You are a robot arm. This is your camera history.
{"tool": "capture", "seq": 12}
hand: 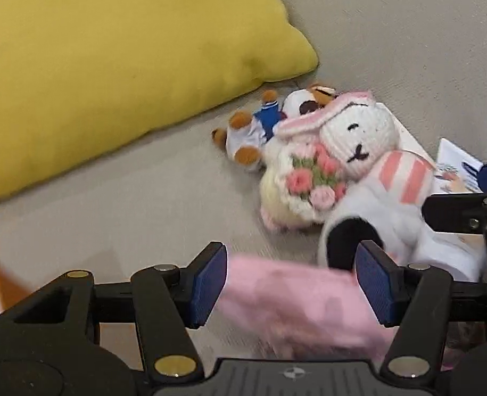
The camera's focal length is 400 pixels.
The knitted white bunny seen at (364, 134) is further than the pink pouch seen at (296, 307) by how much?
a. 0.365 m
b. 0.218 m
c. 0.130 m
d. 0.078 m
d
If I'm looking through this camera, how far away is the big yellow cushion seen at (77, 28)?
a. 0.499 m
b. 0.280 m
b
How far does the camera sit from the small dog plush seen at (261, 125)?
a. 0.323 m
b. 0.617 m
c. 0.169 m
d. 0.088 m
a
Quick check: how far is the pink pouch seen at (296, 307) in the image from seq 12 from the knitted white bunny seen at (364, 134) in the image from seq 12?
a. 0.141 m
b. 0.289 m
a
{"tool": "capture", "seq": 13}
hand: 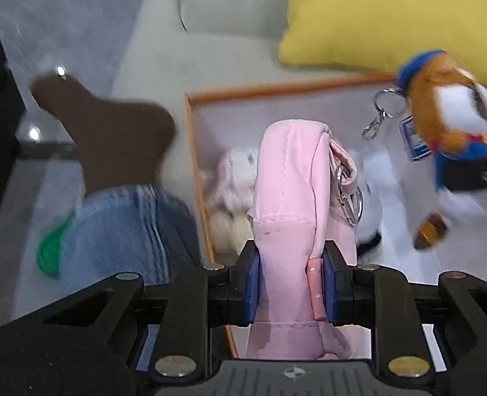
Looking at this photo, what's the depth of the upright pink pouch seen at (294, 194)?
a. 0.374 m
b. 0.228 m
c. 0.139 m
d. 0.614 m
c
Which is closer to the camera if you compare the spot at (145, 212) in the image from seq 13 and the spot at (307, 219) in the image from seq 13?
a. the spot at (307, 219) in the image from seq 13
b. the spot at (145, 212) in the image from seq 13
a
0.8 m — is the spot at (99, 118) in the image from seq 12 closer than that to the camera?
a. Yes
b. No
a
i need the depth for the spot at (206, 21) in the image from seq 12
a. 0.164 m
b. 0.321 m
b
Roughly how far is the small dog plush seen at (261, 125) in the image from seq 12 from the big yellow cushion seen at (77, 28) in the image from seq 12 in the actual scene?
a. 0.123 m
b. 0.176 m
b
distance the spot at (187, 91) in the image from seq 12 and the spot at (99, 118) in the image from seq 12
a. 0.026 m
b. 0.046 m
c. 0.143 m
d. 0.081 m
d
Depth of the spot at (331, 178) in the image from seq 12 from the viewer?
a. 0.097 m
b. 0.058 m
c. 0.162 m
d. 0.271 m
d
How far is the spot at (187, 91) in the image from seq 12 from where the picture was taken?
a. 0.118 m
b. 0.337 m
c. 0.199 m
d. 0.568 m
b
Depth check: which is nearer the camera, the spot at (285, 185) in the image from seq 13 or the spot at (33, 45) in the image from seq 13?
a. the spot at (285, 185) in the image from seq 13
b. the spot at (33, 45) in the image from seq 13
a
